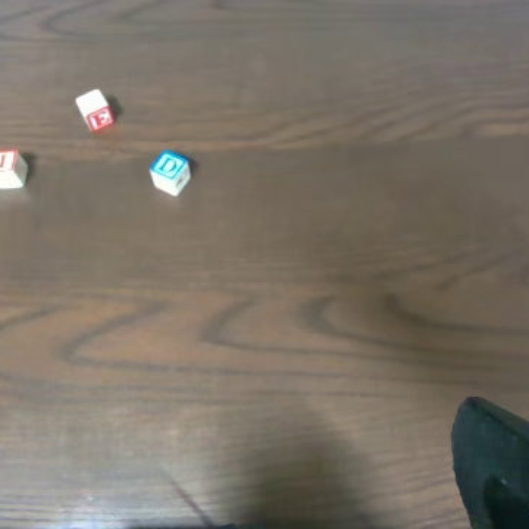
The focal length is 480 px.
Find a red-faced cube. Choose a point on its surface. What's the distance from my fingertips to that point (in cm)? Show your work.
Where the fingertips would meet: at (213, 437), depth ≈ 9.5 cm
Red-faced cube: at (93, 105), depth ≈ 54.3 cm
Ahead = object depth - fingertip depth = 54.3 - 9.5 = 44.8 cm
Right of the fingertips ≈ -13.8 cm
Down from the fingertips ≈ -21.4 cm
Straight-line distance = √(ahead² + right² + down²) = √(44.8² + (-13.8)² + (-21.4)²) = 51.5 cm
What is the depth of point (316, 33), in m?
0.61
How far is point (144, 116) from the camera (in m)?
0.57
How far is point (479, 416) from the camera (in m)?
0.08
